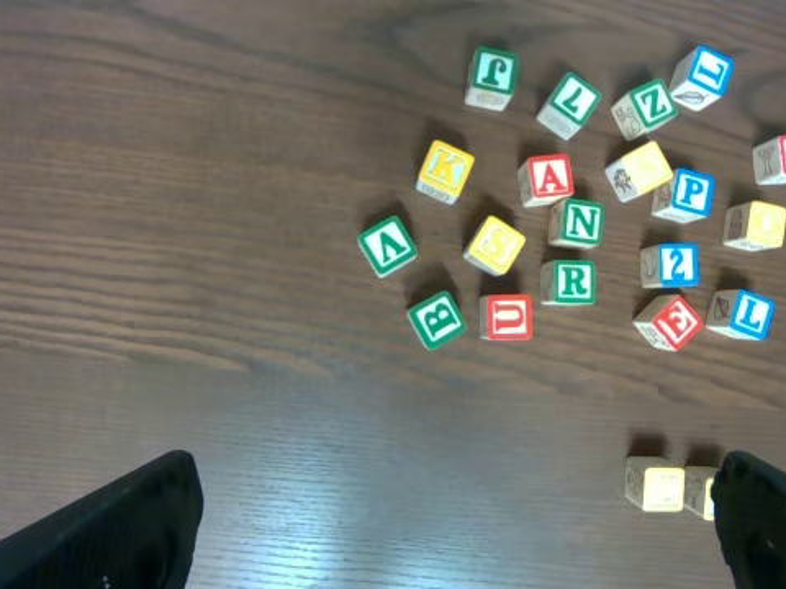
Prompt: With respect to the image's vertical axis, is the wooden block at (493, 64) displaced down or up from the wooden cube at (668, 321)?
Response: up

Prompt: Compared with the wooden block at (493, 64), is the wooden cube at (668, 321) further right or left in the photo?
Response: right

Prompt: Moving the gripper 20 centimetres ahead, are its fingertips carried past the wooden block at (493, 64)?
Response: nope

